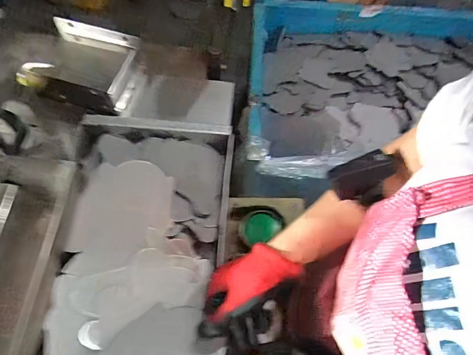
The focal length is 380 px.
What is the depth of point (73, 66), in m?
0.638
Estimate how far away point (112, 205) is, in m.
0.505
